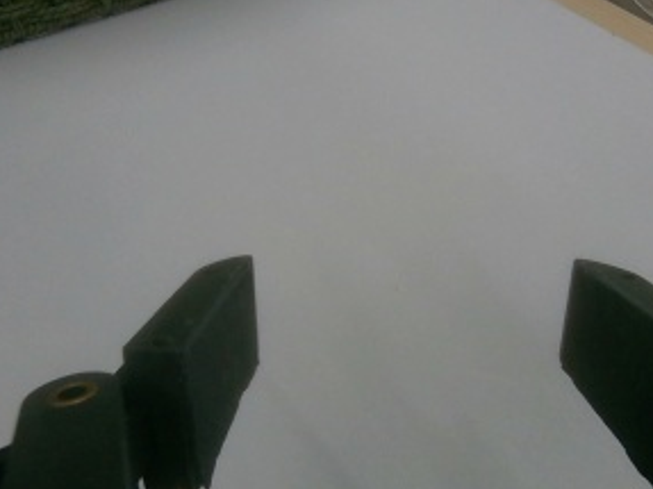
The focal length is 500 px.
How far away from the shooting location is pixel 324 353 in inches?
8.04

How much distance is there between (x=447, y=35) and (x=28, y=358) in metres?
0.322

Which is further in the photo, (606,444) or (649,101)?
(649,101)

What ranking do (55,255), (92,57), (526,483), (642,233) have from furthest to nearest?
1. (92,57)
2. (642,233)
3. (55,255)
4. (526,483)

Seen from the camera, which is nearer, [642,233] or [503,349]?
[503,349]

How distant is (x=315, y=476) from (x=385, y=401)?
0.127 feet

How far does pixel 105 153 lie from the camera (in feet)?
0.871

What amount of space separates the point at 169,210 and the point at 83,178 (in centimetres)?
4.8

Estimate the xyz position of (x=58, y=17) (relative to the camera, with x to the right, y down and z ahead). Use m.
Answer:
(-0.163, -0.139, 0.318)

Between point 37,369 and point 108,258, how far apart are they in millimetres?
54

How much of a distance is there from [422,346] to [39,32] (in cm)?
29.6

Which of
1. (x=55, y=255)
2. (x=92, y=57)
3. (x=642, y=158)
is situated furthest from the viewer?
(x=92, y=57)

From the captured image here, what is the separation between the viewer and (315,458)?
7.07 inches

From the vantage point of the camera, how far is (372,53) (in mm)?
334

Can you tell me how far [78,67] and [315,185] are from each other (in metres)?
0.166

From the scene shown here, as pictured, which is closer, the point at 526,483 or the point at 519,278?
the point at 526,483

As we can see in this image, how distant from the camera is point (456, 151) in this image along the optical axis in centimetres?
28.1

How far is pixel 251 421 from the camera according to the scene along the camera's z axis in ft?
0.613

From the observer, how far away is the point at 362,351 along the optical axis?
0.206 metres

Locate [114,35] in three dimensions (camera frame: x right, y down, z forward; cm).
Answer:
(-13.3, -13.3, 32.7)

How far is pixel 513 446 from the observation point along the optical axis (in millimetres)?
184

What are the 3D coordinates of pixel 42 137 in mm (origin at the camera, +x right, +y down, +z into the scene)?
(-147, -56, 270)

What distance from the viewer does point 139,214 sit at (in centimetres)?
24.3
